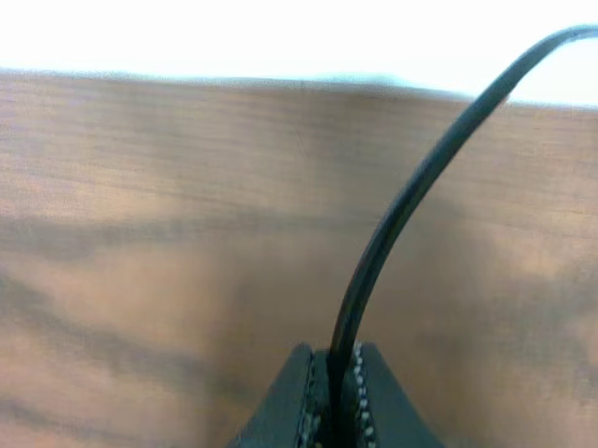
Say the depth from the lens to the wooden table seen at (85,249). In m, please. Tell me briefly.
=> 0.157 m from the camera.
